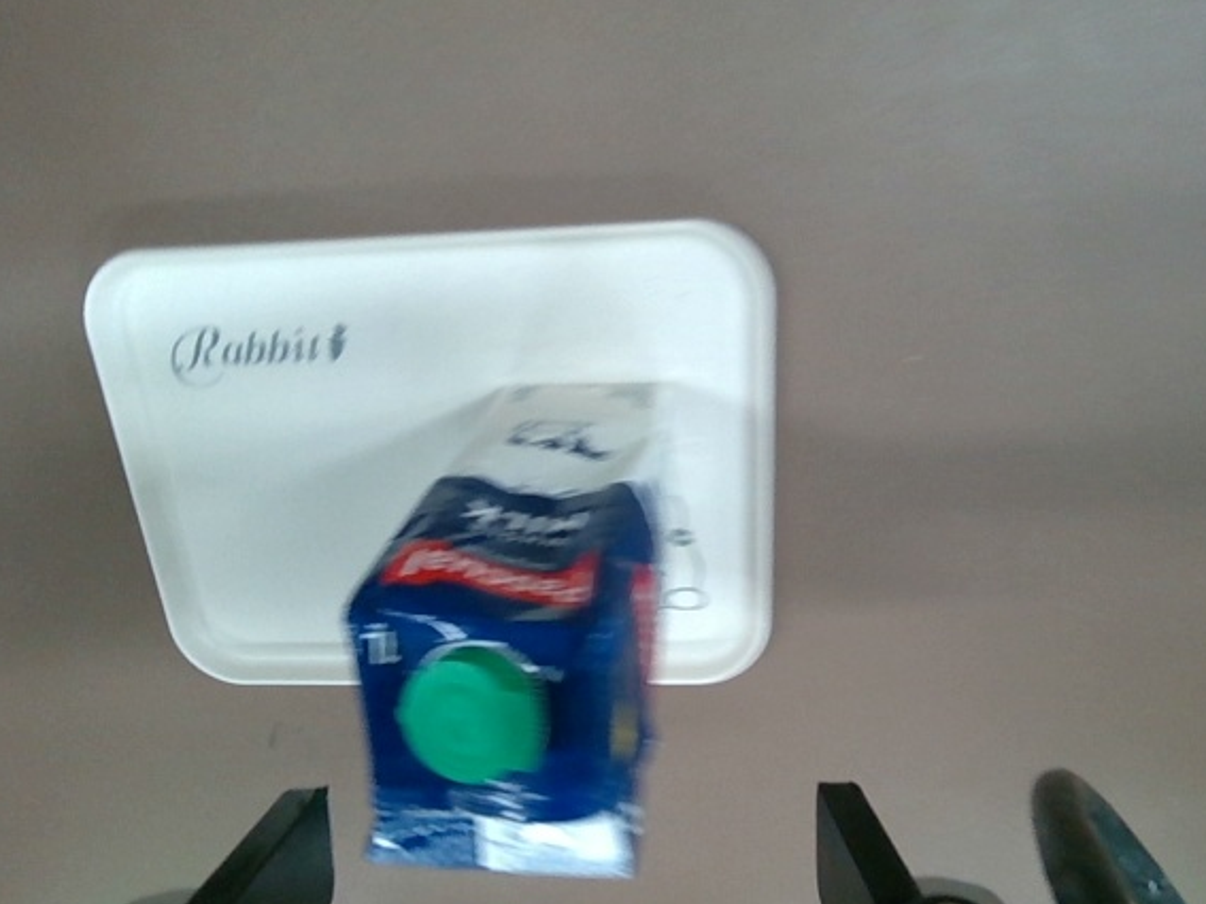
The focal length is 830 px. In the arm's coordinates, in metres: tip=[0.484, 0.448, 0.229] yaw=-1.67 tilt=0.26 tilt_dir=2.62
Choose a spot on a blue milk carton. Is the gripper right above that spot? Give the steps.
Blue milk carton: pixel (503, 622)
Going straight down, the gripper lands at: (601, 681)
Offset right in the picture ≈ -0.024 m
Offset up in the picture ≈ 0.015 m
Picture right, in the arm's axes = (cos(yaw), sin(yaw)) = (cos(-1.67), sin(-1.67)) = (-0.099, -0.995)
Picture up, in the arm's axes = (-sin(yaw), cos(yaw)) = (0.995, -0.099)
Move = offset right × picture right + offset up × picture up = -0.024 × (-0.099, -0.995) + 0.015 × (0.995, -0.099) = (0.017, 0.022) m
New position = tip + move = (0.484, 0.448) + (0.017, 0.022) = (0.501, 0.470) m
Distance to move = √(0.017² + 0.022²) = 0.028 m
Lined up (within 0.02 m)? 0.028 ≥ 0.02, so no
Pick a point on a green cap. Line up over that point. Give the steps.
Green cap: pixel (469, 713)
Going straight down, the gripper lands at: (601, 681)
Offset right in the picture ≈ -0.031 m
Offset up in the picture ≈ -0.004 m
Picture right, in the arm's axes = (cos(yaw), sin(yaw)) = (cos(-1.67), sin(-1.67)) = (-0.099, -0.995)
Picture up, in the arm's axes = (-sin(yaw), cos(yaw)) = (0.995, -0.099)
Move = offset right × picture right + offset up × picture up = -0.031 × (-0.099, -0.995) + (-0.004) × (0.995, -0.099) = (-0.001, 0.031) m
New position = tip + move = (0.484, 0.448) + (-0.001, 0.031) = (0.483, 0.479) m
Distance to move = √((-0.001)² + 0.031²) = 0.031 m
Lined up before the move (within 0.02 m)? 0.031 ≥ 0.02, so no
